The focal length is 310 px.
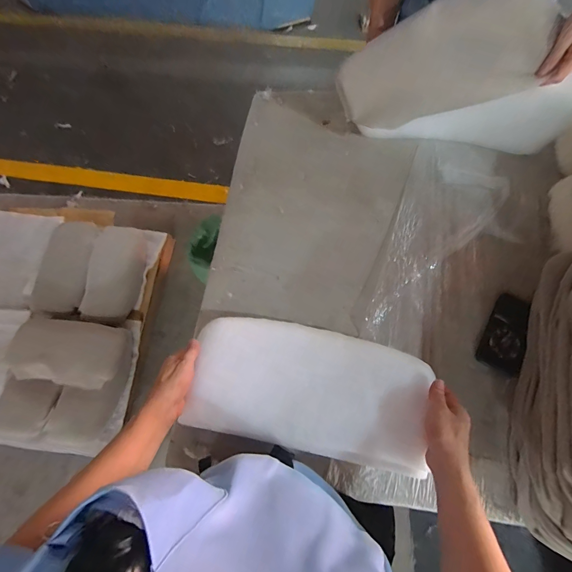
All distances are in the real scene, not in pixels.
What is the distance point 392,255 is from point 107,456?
641mm

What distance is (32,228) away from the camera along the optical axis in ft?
5.025

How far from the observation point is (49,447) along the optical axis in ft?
3.834

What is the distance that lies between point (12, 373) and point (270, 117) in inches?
52.74

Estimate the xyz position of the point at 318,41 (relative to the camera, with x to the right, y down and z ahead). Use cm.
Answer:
(21.7, -165.3, 210.5)

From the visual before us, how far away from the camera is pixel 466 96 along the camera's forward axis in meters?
0.665

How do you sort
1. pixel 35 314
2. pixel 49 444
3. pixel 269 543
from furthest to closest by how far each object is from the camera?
pixel 35 314
pixel 49 444
pixel 269 543

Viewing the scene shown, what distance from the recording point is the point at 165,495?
23.1 centimetres

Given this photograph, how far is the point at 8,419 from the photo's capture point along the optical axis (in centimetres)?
119.0

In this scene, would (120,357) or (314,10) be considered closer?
(120,357)

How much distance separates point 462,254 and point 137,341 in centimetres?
126.3

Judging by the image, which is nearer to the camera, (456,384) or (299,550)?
(299,550)

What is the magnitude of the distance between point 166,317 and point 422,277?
4.086ft

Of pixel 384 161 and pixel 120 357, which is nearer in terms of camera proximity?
pixel 384 161

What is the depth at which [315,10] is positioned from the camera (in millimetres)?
2120

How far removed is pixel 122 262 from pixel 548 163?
1554 mm

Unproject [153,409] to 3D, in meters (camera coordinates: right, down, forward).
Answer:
(-0.199, 0.186, 0.469)

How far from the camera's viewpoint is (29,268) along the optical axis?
4.758 ft

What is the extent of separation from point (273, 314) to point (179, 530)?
0.489m

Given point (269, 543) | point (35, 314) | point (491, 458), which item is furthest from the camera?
point (35, 314)

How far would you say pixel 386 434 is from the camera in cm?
53.4

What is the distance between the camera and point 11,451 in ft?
4.380

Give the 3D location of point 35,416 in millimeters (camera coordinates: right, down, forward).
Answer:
(-946, 493, 1178)
